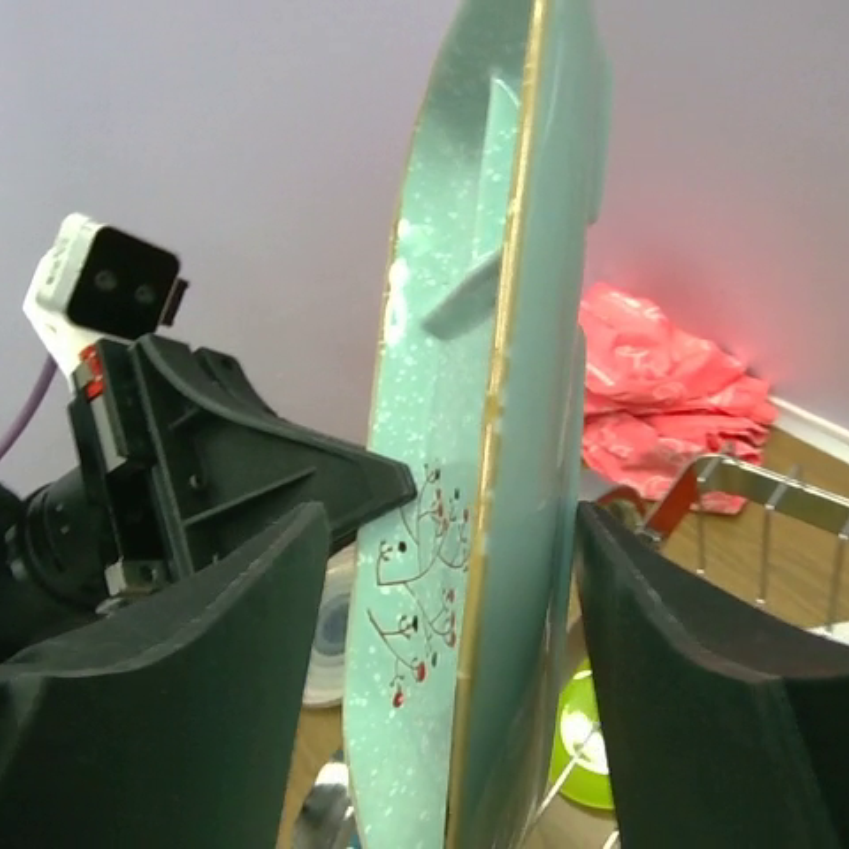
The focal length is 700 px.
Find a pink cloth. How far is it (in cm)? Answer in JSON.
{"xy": [669, 398], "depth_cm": 72.3}
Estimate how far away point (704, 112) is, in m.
0.603
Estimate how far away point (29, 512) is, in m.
0.268
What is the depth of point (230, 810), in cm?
9.2
